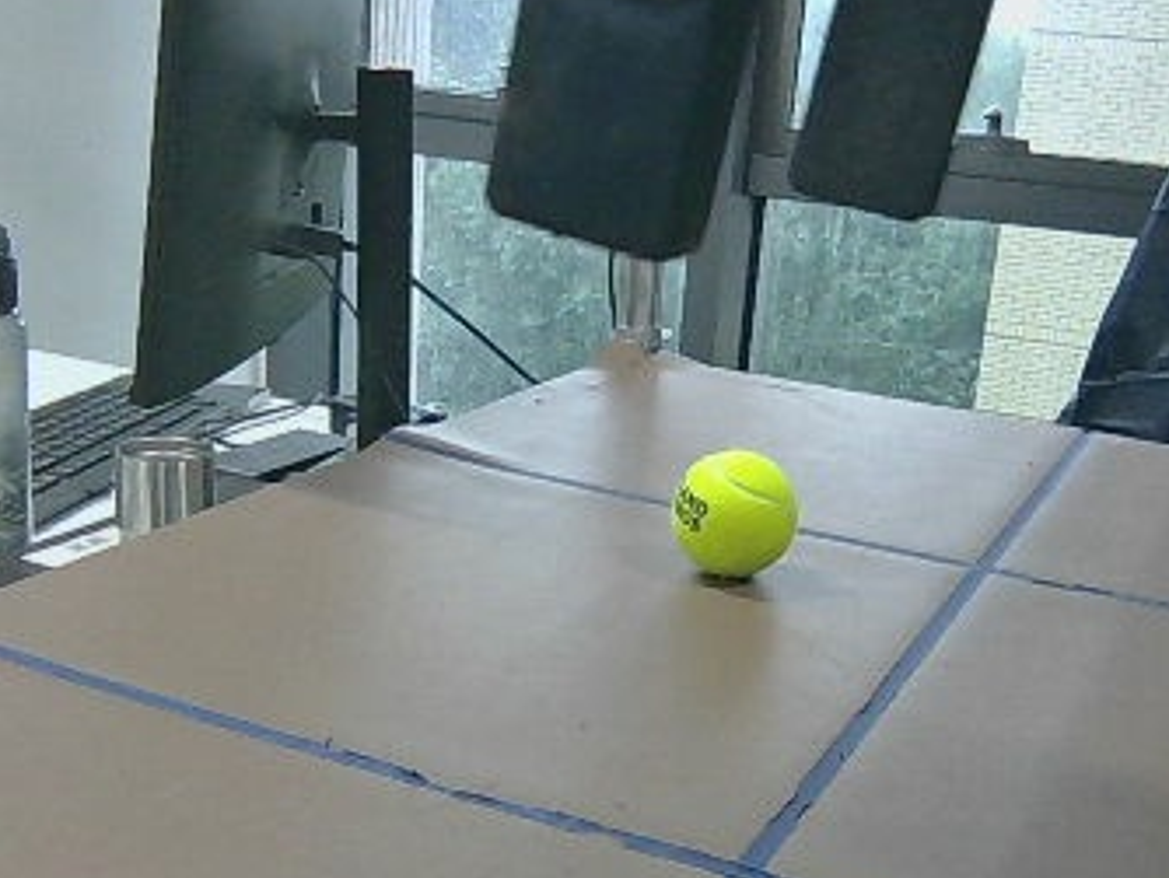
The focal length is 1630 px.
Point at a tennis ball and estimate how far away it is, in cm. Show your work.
Pixel: (733, 501)
Edges: (705, 456), (762, 568)
Apparent span = √((762 − 705)² + (568 − 456)²) = 126 px
Actual span ≈ 6.7 cm
Distance from the camera = focal length × actual span / apparent span = 1630 × 6.7 / 126 = 86.7 cm
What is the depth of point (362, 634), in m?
0.76
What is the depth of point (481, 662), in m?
0.74
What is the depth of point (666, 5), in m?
0.24
